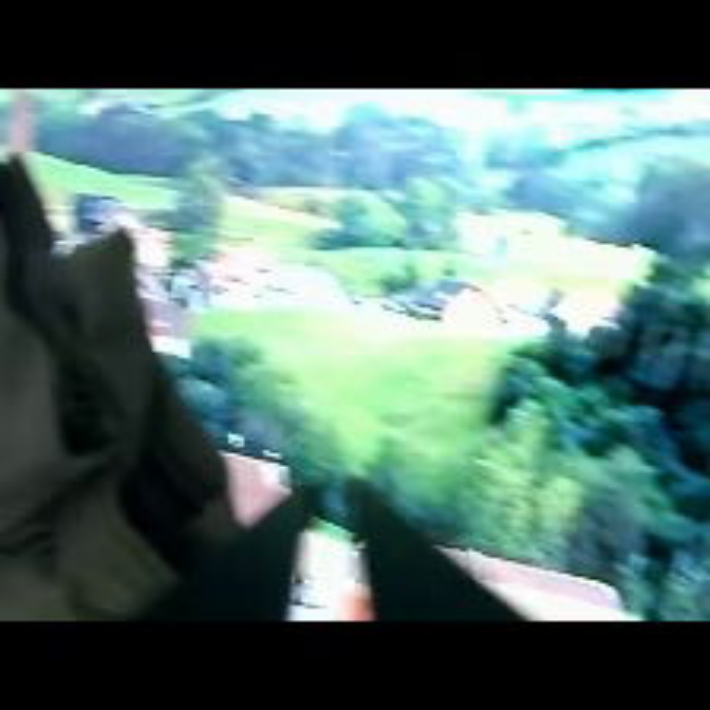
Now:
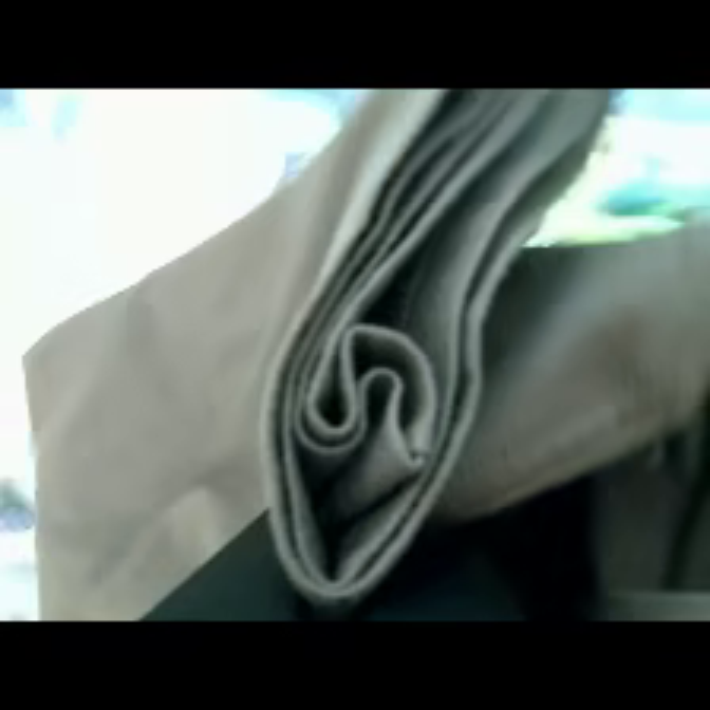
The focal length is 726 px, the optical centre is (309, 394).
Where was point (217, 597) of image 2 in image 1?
on the gripper
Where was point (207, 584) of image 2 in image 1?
on the gripper
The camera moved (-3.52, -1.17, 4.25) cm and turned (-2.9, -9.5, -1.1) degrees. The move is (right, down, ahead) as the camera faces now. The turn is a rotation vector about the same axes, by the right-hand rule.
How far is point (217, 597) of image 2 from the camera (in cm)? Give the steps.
Same point in image 1: it moves with the camera, so can't triangulate
Estimated depth ≈ 10.5 cm
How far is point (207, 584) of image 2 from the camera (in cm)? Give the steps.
Same point in image 1: it moves with the camera, so can't triangulate
Estimated depth ≈ 10.9 cm
